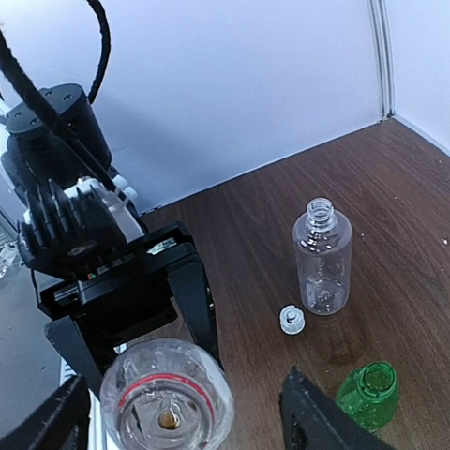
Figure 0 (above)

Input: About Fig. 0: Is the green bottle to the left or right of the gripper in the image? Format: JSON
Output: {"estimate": "right"}
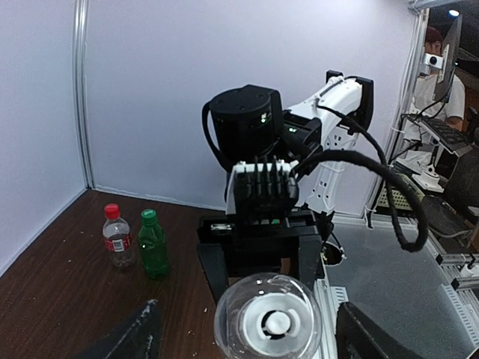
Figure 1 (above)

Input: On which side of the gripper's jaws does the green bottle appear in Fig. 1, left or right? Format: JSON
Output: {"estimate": "left"}
